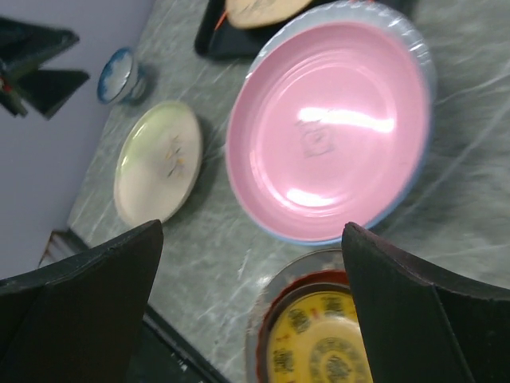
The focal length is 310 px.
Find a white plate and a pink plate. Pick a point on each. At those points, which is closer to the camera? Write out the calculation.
White plate: at (158, 165), depth ≈ 49.9 cm
Pink plate: at (328, 133), depth ≈ 29.4 cm
Depths: 29.4 < 49.9
Closer: pink plate
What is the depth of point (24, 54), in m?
0.304
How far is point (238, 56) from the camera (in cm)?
48.5
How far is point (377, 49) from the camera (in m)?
0.255
